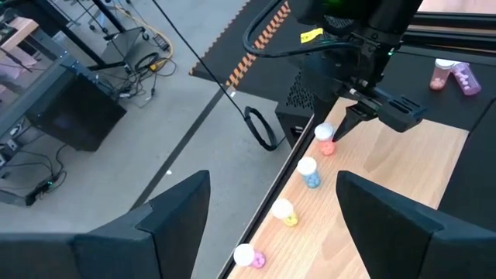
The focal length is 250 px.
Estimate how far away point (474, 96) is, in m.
0.424
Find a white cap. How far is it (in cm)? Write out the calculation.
Position in the image: (307, 163)
Endpoints: (297, 165), (316, 165)
Size in the image = 316 - 297 = 19 px
True size ≈ 2.7 cm
Distance = focal length · true size / size in the image = 250 · 2.7 / 19 = 35.5 cm
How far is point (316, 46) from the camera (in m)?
0.281
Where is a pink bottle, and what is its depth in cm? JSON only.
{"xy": [470, 87], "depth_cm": 42.2}
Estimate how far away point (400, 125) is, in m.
0.258
